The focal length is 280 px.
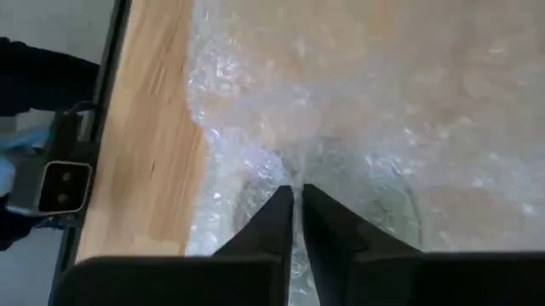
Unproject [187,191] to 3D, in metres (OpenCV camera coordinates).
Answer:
(-0.073, 0.034, 0.242)

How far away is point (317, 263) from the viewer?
0.260 feet

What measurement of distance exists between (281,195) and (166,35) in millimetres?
231

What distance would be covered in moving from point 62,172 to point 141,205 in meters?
0.066

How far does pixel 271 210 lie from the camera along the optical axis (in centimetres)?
8.1

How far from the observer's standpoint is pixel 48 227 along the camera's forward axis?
0.243m

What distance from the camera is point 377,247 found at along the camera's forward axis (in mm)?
61

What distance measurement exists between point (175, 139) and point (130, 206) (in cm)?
7.3

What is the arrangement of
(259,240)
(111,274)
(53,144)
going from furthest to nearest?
(53,144) > (259,240) > (111,274)

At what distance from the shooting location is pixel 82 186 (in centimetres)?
23.9

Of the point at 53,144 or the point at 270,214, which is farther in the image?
the point at 53,144

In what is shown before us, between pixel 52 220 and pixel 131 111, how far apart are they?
11.8 centimetres

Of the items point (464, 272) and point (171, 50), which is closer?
point (464, 272)

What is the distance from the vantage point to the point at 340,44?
0.231 metres

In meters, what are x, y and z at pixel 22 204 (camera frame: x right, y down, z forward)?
(-0.184, 0.038, 0.203)

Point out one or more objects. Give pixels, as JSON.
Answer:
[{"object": "bubble wrap", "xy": [294, 166]}]

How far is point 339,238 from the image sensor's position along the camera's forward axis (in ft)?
0.213

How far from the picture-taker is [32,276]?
0.256 m
